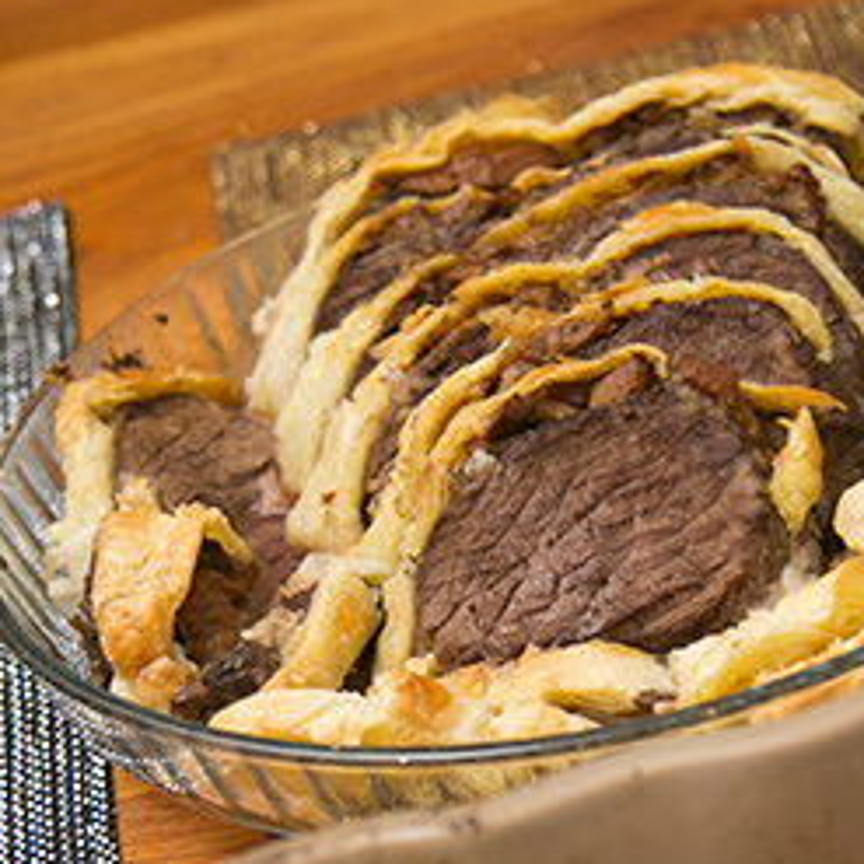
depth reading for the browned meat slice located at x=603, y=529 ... 717 mm
